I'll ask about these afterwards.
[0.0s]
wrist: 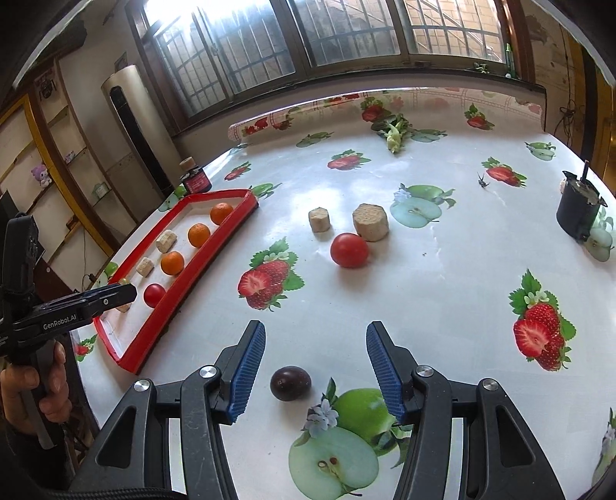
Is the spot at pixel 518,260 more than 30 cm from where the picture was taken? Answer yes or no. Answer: no
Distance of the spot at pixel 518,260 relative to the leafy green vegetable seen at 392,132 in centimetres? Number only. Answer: 31.4
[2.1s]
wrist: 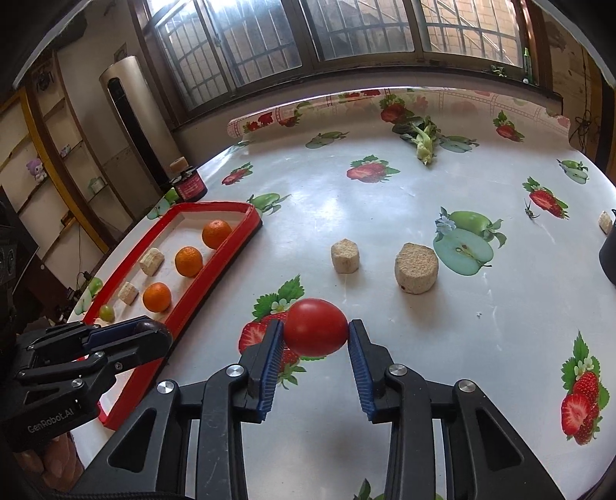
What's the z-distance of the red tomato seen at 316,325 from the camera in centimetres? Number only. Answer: 11.0
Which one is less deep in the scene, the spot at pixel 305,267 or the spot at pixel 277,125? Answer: spot at pixel 305,267
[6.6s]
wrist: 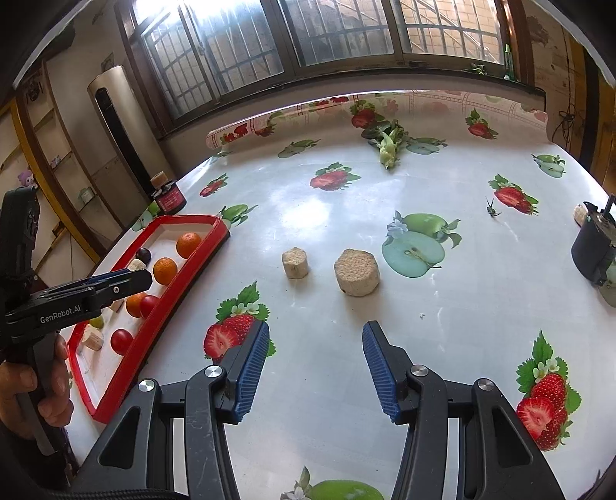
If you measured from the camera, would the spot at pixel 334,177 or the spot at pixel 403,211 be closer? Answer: spot at pixel 403,211
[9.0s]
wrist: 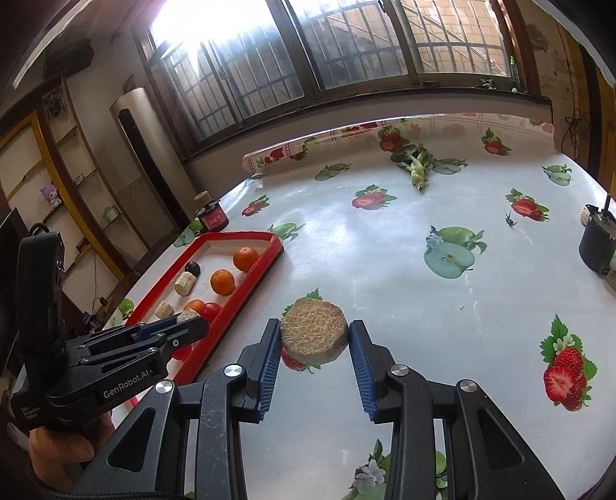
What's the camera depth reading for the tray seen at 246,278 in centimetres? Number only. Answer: 27.9
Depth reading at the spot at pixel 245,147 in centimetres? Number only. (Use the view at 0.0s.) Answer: 63.3
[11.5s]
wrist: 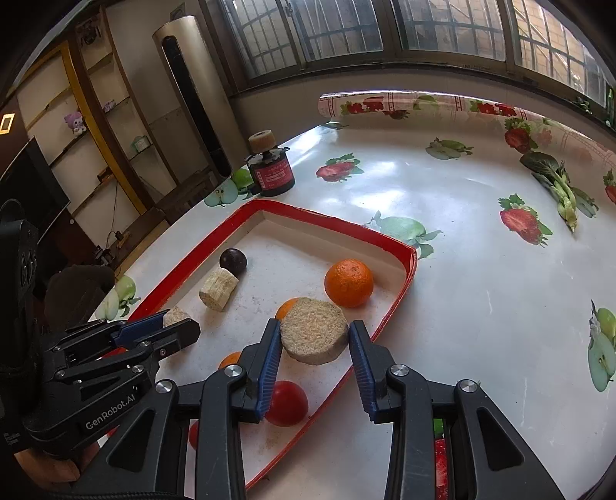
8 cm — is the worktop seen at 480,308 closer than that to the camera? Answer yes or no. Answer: no
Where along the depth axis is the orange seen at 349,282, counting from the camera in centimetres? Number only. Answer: 16.3
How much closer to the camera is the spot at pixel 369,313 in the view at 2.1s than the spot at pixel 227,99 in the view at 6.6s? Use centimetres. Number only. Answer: 115.2
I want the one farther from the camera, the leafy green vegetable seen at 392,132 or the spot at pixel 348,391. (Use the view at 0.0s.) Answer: leafy green vegetable seen at 392,132
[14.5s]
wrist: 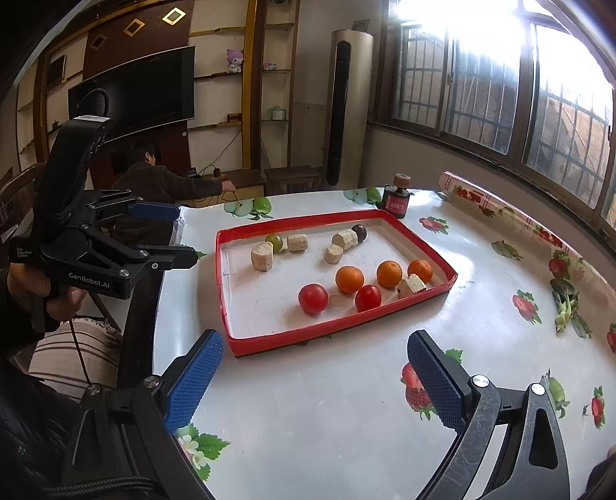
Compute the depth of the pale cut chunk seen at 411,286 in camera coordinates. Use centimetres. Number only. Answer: 26.2
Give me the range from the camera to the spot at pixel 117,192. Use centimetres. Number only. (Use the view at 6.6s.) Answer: 148.9
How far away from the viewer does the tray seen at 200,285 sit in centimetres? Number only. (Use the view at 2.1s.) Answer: 20.9
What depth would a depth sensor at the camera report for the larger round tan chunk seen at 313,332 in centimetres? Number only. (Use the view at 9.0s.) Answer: 11.6
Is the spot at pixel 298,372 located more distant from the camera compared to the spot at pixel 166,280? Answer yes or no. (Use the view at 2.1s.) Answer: no
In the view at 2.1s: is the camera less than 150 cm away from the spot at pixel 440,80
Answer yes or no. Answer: yes
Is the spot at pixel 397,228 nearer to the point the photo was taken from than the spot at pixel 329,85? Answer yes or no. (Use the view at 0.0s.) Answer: yes
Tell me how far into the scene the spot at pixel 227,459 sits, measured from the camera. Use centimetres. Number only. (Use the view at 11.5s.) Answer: 4.0
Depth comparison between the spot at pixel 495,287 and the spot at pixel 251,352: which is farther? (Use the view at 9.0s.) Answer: spot at pixel 495,287
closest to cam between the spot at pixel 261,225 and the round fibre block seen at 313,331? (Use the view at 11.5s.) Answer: round fibre block seen at 313,331
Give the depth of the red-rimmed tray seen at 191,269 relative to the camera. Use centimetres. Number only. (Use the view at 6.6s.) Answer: 24.5
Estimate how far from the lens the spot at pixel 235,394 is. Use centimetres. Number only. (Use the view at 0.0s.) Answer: 7.0
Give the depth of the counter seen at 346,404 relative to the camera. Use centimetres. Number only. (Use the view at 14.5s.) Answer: 18.1
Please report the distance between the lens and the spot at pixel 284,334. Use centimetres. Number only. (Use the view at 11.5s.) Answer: 11.5
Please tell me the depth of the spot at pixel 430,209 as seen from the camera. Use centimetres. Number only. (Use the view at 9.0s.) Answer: 30.9
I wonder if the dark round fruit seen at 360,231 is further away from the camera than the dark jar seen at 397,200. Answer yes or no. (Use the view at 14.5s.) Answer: no
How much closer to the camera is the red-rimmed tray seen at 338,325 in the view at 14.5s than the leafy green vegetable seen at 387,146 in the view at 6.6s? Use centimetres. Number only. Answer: 8.9
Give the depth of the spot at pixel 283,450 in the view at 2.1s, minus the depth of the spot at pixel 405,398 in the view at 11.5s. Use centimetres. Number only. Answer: 5.7
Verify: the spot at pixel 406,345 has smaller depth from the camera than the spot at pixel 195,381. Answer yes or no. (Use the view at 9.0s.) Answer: yes
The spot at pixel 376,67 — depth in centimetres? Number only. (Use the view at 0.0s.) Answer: 91.8
